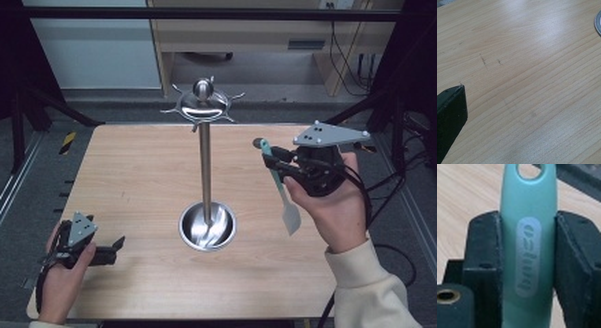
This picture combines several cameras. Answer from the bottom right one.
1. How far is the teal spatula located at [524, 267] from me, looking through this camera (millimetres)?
107 mm.
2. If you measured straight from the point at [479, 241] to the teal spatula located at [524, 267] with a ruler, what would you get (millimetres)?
24 mm.
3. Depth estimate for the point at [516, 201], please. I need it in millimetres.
99 mm.
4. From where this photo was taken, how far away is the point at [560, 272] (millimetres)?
99 mm.
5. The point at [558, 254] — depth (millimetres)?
102 mm.
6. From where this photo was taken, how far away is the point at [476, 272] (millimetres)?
75 mm.
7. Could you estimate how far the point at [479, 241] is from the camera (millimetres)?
87 mm.
